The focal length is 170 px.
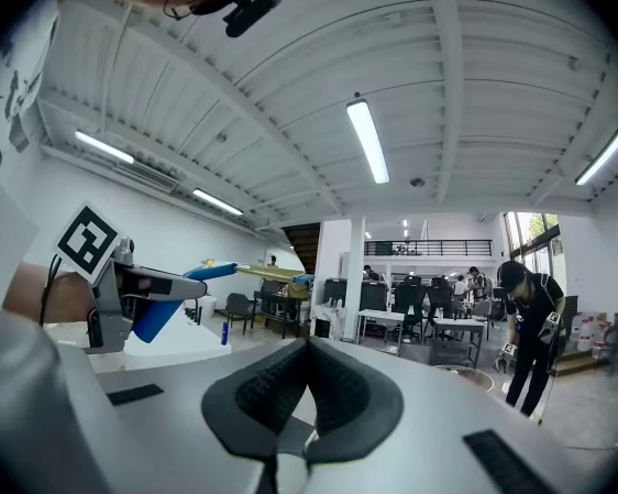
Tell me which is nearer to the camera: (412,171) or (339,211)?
(412,171)

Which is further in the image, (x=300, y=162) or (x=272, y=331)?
(x=272, y=331)

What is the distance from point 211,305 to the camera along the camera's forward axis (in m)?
4.12

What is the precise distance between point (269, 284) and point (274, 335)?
153.0cm

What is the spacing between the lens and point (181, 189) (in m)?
3.86

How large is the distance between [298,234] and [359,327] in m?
3.64

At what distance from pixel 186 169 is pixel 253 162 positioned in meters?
1.37

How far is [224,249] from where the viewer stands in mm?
5375

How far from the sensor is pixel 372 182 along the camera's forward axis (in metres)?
2.87

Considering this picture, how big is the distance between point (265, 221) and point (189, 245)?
99.10 inches

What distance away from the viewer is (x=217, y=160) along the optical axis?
107.24 inches

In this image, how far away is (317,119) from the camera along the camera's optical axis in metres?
1.86

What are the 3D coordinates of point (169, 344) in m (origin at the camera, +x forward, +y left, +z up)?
(0.923, 1.066, -0.740)

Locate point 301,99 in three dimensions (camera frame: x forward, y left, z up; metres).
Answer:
(1.595, 0.075, 1.727)

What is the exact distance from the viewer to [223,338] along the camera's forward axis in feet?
3.99

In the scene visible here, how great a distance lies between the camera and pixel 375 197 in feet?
11.37

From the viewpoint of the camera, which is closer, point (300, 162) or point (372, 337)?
point (300, 162)
